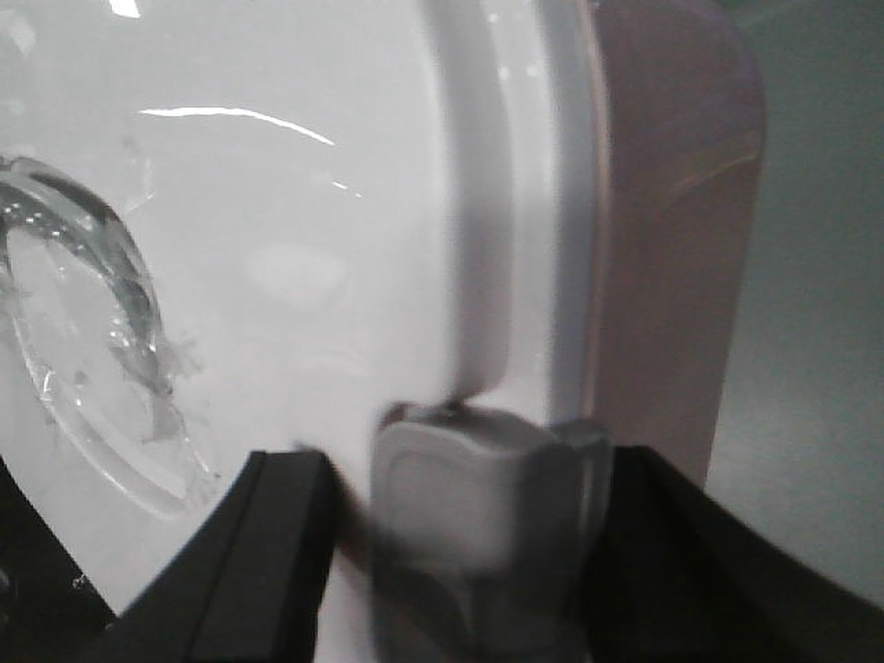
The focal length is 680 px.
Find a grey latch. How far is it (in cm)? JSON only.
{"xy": [489, 500], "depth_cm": 8.0}
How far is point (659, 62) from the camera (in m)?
0.092
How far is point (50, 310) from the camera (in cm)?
16.4
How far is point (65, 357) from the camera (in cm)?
16.8
